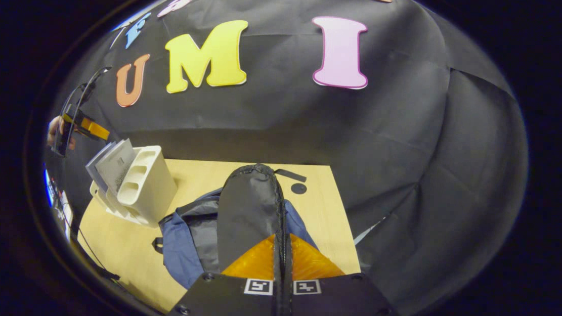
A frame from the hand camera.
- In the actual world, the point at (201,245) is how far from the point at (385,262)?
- Looks like 0.931 metres.
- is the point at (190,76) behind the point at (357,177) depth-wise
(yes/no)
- No.
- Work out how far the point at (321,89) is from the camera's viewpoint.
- 0.483 metres from the camera.
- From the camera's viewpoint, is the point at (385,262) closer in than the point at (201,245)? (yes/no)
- No.
